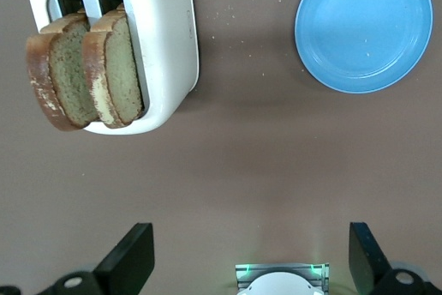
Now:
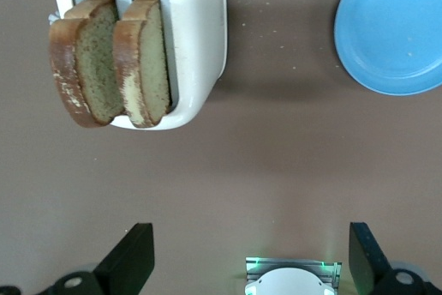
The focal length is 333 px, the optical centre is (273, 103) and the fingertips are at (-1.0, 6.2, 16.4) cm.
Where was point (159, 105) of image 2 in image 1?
[130, 108]
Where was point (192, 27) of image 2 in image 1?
[157, 38]
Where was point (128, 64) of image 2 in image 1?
[95, 69]
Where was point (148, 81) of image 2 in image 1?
[117, 84]
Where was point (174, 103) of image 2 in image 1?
[146, 108]
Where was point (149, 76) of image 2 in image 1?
[118, 81]
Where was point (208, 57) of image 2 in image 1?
[177, 65]
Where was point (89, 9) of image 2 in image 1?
[62, 25]
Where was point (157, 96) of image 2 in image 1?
[127, 99]
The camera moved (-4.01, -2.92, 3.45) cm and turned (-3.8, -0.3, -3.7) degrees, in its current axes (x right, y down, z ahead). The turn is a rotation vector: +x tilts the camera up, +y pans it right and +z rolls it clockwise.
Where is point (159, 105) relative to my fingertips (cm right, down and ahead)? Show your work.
In image 1: (130, 108)
Lens distortion: small
Without the rotation = (130, 108) rotated by (3.8, 0.3, 3.7) degrees = (132, 77)
Shift in y = 77 − 105 = -28 px
Pixels from centre = 77 − 103 = -26 px
Depth = (focal length × move down − pixels from centre × move ahead) ÷ shift = (333 × (-2.92) − (-26) × 3.45) ÷ (-28) = (-972.36 − (-89.7)) ÷ (-28) = -882.66 ÷ (-28) = 31.5 cm
Right of the camera = (x − centre x) × depth ÷ focal length = (159 − 273) × 31.5 ÷ 333 = -10.8 cm
Down from the camera = (y − centre y) × depth ÷ focal length = (105 − 103) × 31.5 ÷ 333 = 0.2 cm
From the fingertips = (right, down, depth) − fingertips = (-10.8, 0.2, 31.5) − (-1.0, 6.2, 16.4) = (-9.8, -6.0, 15.1) cm
If I closed now, would that point be between the fingertips? no
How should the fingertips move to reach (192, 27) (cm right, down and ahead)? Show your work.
In image 1: (157, 38)
Lens distortion: small
Without the rotation = (157, 38) rotated by (3.8, 0.3, 3.7) degrees = (162, 7)
Shift in x = 162 − 192 = -30 px
Pixels from centre = 162 − 273 = -111 px
Depth = (focal length × move right − pixels from centre × move ahead) ÷ shift = (333 × (-4.01) − (-111) × 3.45) ÷ (-30) = (-1335.33 − (-382.95)) ÷ (-30) = -952.38 ÷ (-30) = 31.7 cm
Right of the camera = (x − centre x) × depth ÷ focal length = (192 − 273) × 31.7 ÷ 333 = -7.7 cm
Down from the camera = (y − centre y) × depth ÷ focal length = (27 − 103) × 31.7 ÷ 333 = -7.2 cm
From the fingertips = (right, down, depth) − fingertips = (-7.7, -7.2, 31.7) − (-1.0, 6.2, 16.4) = (-6.7, -13.4, 15.3) cm
If I closed now, would that point be between the fingertips? no
